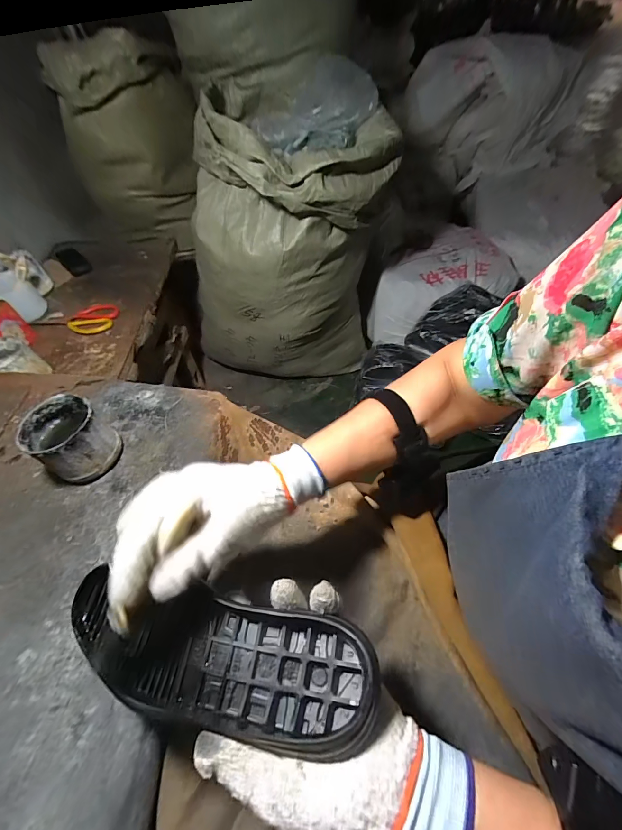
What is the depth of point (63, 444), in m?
0.42
